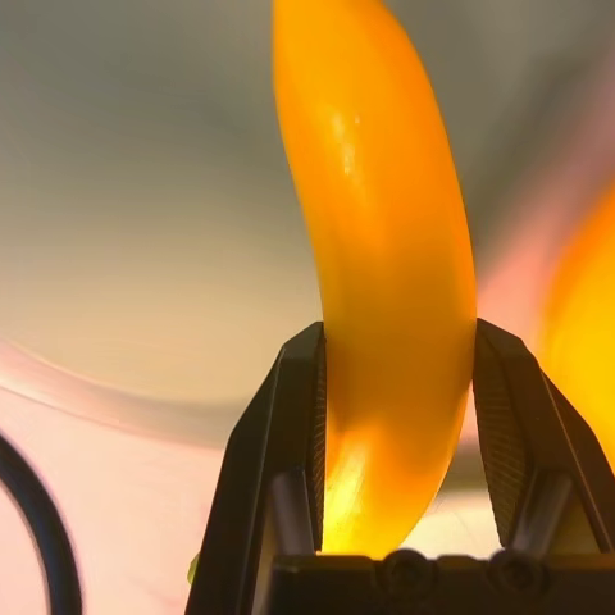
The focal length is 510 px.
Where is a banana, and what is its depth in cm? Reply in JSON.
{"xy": [358, 112], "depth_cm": 9.9}
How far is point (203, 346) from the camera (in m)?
0.190
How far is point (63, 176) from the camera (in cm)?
16.2
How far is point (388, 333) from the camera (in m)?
0.111
